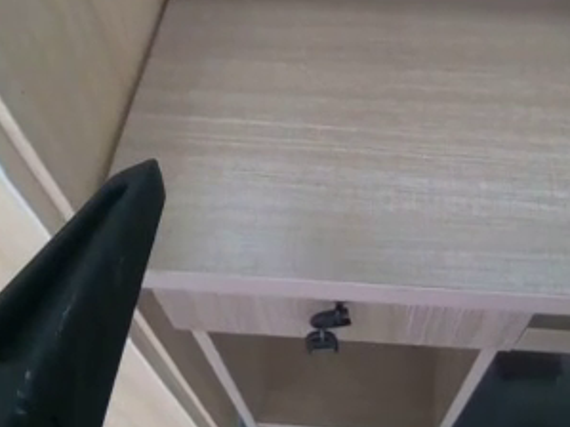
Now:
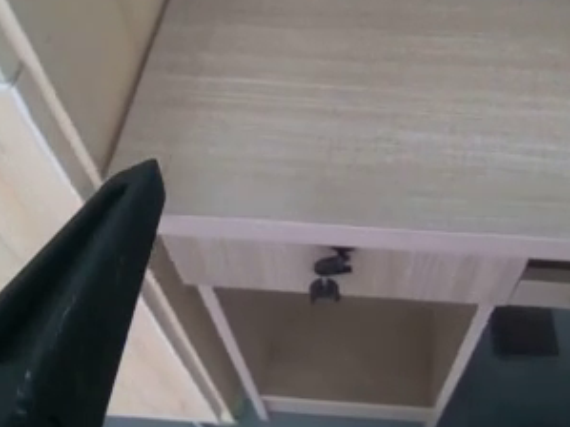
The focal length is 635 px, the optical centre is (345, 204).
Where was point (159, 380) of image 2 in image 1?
[151, 412]
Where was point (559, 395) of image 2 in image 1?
[561, 419]
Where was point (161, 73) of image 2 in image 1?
[148, 113]
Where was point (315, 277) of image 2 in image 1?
[312, 329]
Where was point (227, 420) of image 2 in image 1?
out of view
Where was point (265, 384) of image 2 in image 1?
[262, 413]
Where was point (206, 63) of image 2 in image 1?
[196, 102]
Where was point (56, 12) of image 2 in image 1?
[32, 63]
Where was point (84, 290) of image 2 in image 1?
on the gripper
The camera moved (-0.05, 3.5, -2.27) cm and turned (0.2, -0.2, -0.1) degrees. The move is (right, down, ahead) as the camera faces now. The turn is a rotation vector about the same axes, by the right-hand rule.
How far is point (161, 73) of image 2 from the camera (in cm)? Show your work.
In image 1: (148, 113)
Lens distortion: small
With the camera's turn undone = (148, 113) rotated by (-0.2, 0.2, 0.1) degrees = (151, 115)
Parallax in y = 115 − 73 = 42 px
Pixels from centre = 115 − 204 = -89 px
Depth = (focal length × move down − pixels from centre × move ahead) / parallax = (635 × 3.5 − (-89) × (-2.27)) / 42 = (2222.5 − 202.03) / 42 = 2020.47 / 42 = 48.1 cm
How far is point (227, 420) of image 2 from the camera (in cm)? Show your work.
In image 1: out of view, so can't triangulate
Estimated depth ≈ 97.1 cm
